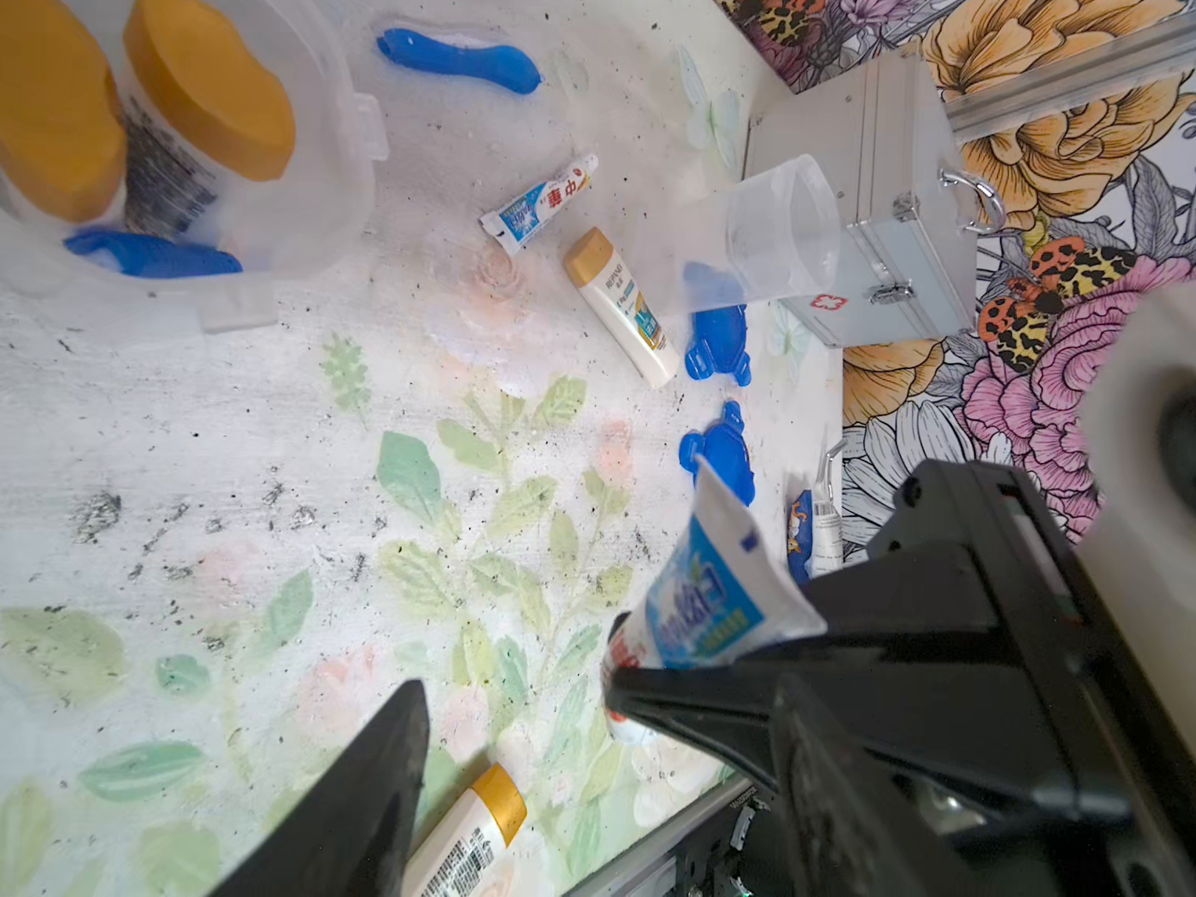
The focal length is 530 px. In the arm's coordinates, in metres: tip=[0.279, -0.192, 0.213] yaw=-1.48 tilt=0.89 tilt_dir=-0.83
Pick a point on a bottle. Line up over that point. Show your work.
Bottle: at (594, 265)
Spot straight below the gripper: (290, 539)
Gap right in the image ~ 0.181 m
Gap up in the image ~ 0.152 m
Image right, in the arm's axes = (cos(yaw), sin(yaw)) = (cos(-1.48), sin(-1.48)) = (0.091, -0.996)
Image up, in the arm's axes = (-sin(yaw), cos(yaw)) = (0.996, 0.091)
Move = gap right * image right + gap up * image up = 0.181 * (0.091, -0.996) + 0.152 * (0.996, 0.091) = (0.168, -0.166) m
Goal = tip + move = (0.279, -0.192) + (0.168, -0.166) = (0.447, -0.358) m
Length of the move = sqrt(0.168**2 + (-0.166)**2) = 0.236 m
Lined up to begin with (within 0.02 m)? 0.236 >= 0.02, so no
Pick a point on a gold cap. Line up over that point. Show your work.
Gold cap: at (495, 787)
Spot straight below the gripper: (290, 539)
Gap right in the image ~ 0.099 m
Gap up in the image ~ -0.143 m
Image right, in the arm's axes = (cos(yaw), sin(yaw)) = (cos(-1.48), sin(-1.48)) = (0.091, -0.996)
Image up, in the arm's axes = (-sin(yaw), cos(yaw)) = (0.996, 0.091)
Move = gap right * image right + gap up * image up = 0.099 * (0.091, -0.996) + (-0.143) * (0.996, 0.091) = (-0.133, -0.112) m
Goal = tip + move = (0.279, -0.192) + (-0.133, -0.112) = (0.146, -0.304) m
Length of the move = sqrt((-0.133)**2 + (-0.112)**2) = 0.174 m
Lined up to begin with (within 0.02 m)? 0.174 >= 0.02, so no
